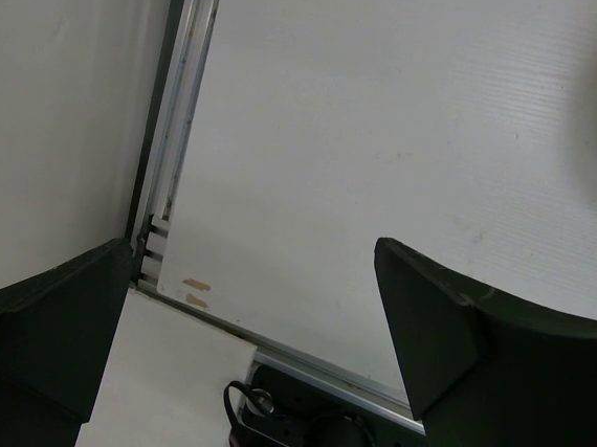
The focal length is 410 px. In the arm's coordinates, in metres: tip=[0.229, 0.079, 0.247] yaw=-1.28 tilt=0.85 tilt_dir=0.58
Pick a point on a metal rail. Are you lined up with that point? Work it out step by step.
Metal rail: at (178, 133)
Spot straight below the gripper: (338, 196)
Error right in the image ≈ -0.170 m
Error up in the image ≈ 0.063 m
Image right, in the arm's axes = (cos(yaw), sin(yaw)) = (cos(-1.28), sin(-1.28)) = (0.287, -0.958)
Image up, in the arm's axes = (-sin(yaw), cos(yaw)) = (0.958, 0.287)
Move = error right · image right + error up · image up = -0.170 · (0.287, -0.958) + 0.063 · (0.958, 0.287) = (0.012, 0.181) m
New position = tip + move = (0.229, 0.079) + (0.012, 0.181) = (0.241, 0.260) m
Length of the move = √(0.012² + 0.181²) = 0.181 m
Lined up (within 0.02 m)? 0.181 ≥ 0.02, so no
